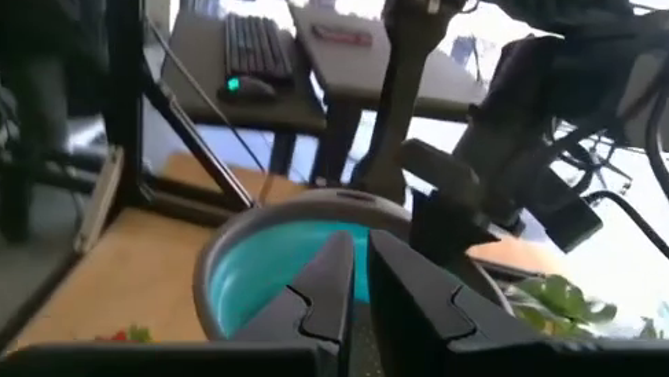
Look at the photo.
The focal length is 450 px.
distance the surface at x=151, y=98 and the surface at x=456, y=87
(Unit: m) Use a full sentence.
Going straight from the surface at x=151, y=98 to the surface at x=456, y=87 covers 0.735 m.

When you look at this photo, can you tell me which of the two, the surface at x=609, y=0 or the surface at x=456, y=87, is positioned farther away from the camera that took it? Use a full sentence.
For the surface at x=609, y=0 versus the surface at x=456, y=87, the deeper object is the surface at x=456, y=87.

Checking: how far is the surface at x=151, y=98 from my camera right now? (Unit: m) Use a full sentence.
From the viewpoint of this photo, the surface at x=151, y=98 is 0.580 m away.

Work out how far the surface at x=572, y=191 is from the camera's viewpoint. (Unit: m) Use a full sentence.
The picture puts the surface at x=572, y=191 at a depth of 0.302 m.

I'd like the distance from the camera to the surface at x=632, y=248. (Unit: m) Use a full sentence.
The surface at x=632, y=248 has a depth from the camera of 2.556 m.

What's the distance to the surface at x=651, y=80 from the camera position? (Unit: m) Use a full sentence.
The picture puts the surface at x=651, y=80 at a depth of 0.241 m.

Is the camera more than 0.84 m away from the surface at x=113, y=0? Yes or no?
no

Measure the straight-line distance from the surface at x=609, y=0 to the surface at x=113, y=0. (Unit: m) Use a full sentence.
The Euclidean distance from the surface at x=609, y=0 to the surface at x=113, y=0 measures 0.510 m.

